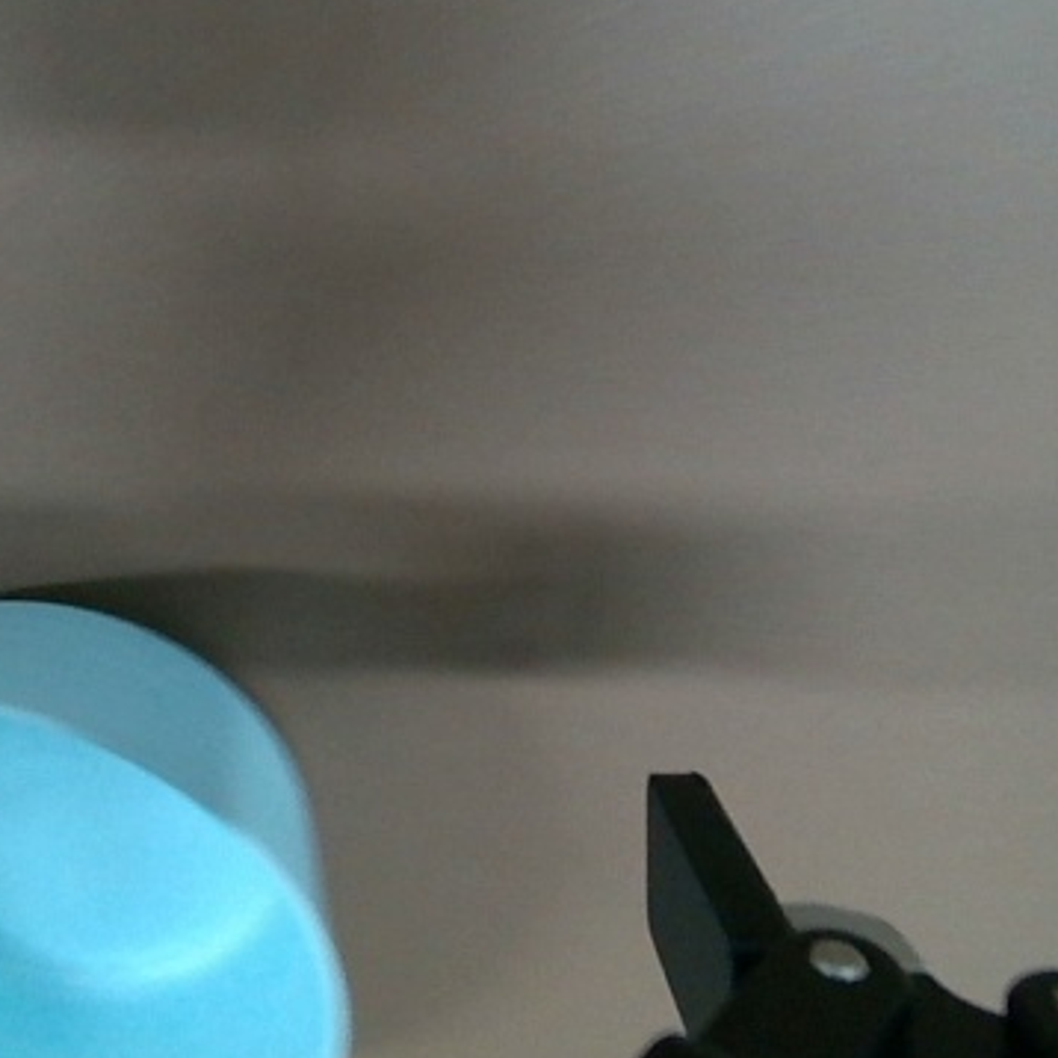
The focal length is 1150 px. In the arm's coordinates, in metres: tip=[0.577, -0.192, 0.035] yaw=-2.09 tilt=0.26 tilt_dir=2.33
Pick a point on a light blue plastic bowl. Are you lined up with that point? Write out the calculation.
Light blue plastic bowl: pixel (155, 953)
Spot straight below the gripper: (345, 629)
Offset right in the image ≈ -0.041 m
Offset up in the image ≈ -0.076 m
Image right, in the arm's axes = (cos(yaw), sin(yaw)) = (cos(-2.09), sin(-2.09)) = (-0.496, -0.868)
Image up, in the arm's axes = (-sin(yaw), cos(yaw)) = (0.868, -0.496)
Move = offset right · image right + offset up · image up = -0.041 · (-0.496, -0.868) + (-0.076) · (0.868, -0.496) = (-0.046, 0.073) m
Target = tip + move = (0.577, -0.192) + (-0.046, 0.073) = (0.531, -0.119) m
Distance to move = √((-0.046)² + 0.073²) = 0.086 m
Lined up (within 0.02 m)? 0.086 ≥ 0.02, so no
